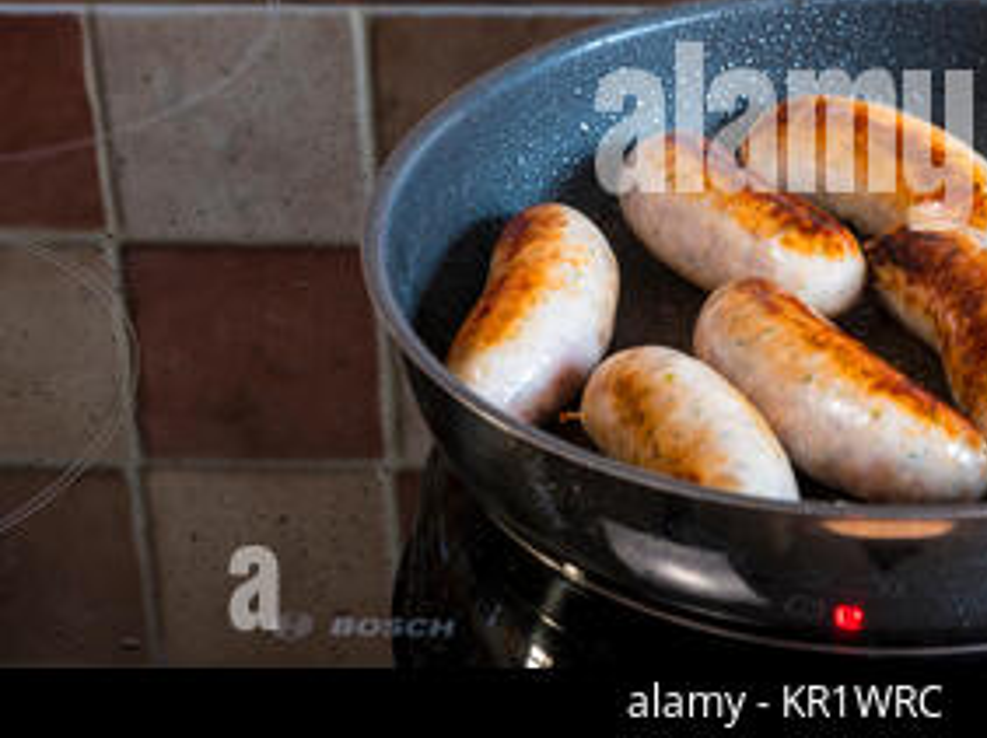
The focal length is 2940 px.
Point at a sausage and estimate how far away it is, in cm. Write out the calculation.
Location: (838, 400)
Endpoints: (705, 306), (981, 494)
Size in the image = √((981 - 705)² + (494 - 306)²) = 334 px
True size ≈ 8.3 cm
Distance from the camera = focal length × true size / size in the image = 2940 × 8.3 / 334 = 73.1 cm
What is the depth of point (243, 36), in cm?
95.3
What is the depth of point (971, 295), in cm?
77.0
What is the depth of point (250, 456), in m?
0.758
